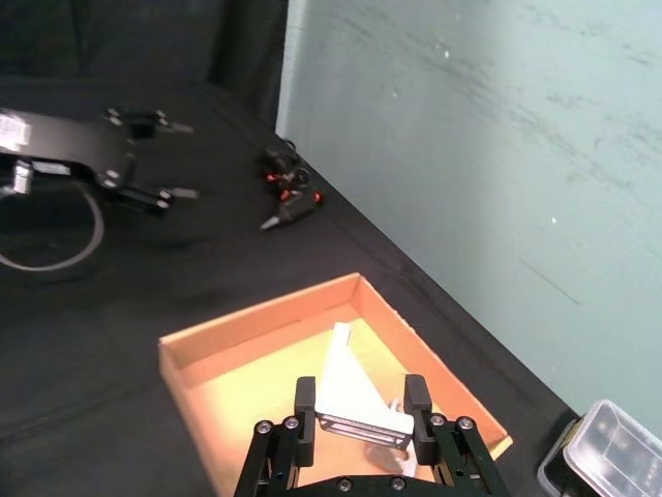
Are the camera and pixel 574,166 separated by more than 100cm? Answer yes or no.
No
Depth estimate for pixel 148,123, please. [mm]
370mm
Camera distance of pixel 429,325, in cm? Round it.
44cm
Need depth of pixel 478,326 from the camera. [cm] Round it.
46cm
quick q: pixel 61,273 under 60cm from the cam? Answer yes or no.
Yes
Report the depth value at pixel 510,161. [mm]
669mm
